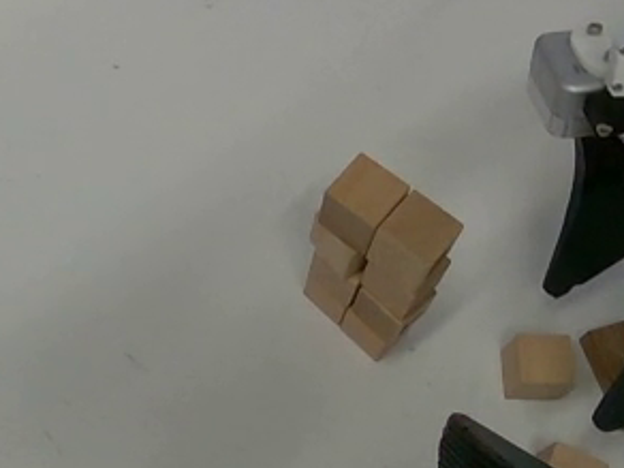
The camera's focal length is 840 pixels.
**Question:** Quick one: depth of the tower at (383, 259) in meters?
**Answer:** 0.408

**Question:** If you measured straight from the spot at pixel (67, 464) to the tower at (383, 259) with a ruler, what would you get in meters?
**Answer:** 0.205

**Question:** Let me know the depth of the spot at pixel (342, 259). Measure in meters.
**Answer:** 0.433

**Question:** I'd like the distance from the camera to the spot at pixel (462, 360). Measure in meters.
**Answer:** 0.497

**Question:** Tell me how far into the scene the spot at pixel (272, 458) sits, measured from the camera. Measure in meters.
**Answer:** 0.455

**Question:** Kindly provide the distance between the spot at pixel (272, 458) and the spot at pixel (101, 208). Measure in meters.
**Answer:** 0.188

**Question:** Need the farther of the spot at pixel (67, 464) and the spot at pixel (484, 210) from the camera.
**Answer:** spot at pixel (484, 210)

